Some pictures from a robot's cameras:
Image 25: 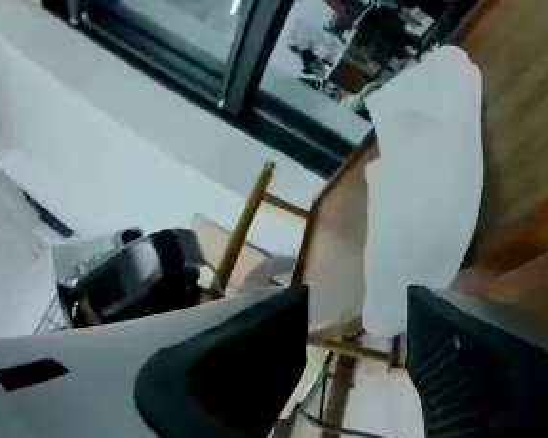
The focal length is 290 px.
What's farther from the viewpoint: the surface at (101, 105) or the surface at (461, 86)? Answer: surface at (101, 105)
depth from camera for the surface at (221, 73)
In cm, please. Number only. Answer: 102.7
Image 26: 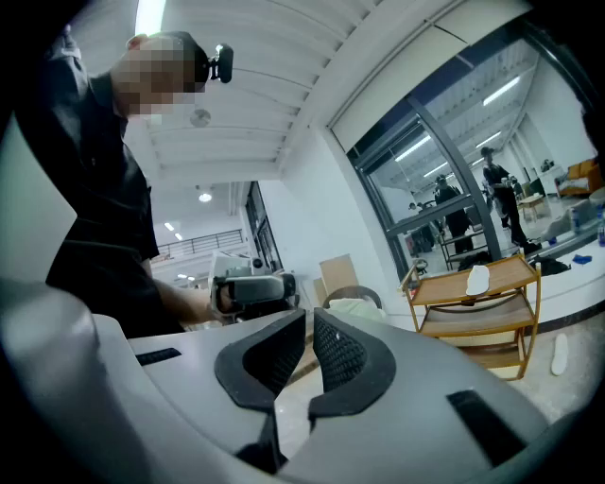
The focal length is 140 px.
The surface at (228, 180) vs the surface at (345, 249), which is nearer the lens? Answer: surface at (345, 249)
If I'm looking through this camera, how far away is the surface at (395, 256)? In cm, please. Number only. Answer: 130.2
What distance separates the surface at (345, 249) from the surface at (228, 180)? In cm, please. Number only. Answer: 196.9
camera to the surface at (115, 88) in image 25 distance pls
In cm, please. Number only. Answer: 95.3
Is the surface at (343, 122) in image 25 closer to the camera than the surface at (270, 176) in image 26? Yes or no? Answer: Yes
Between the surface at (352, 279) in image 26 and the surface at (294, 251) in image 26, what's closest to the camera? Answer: surface at (352, 279) in image 26
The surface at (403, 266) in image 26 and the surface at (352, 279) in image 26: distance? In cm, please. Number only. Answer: 56.3
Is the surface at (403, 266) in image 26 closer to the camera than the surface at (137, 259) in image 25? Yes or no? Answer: No
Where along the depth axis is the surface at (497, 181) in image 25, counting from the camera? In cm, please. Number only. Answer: 14.2
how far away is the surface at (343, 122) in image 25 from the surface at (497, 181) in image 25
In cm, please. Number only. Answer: 114.2
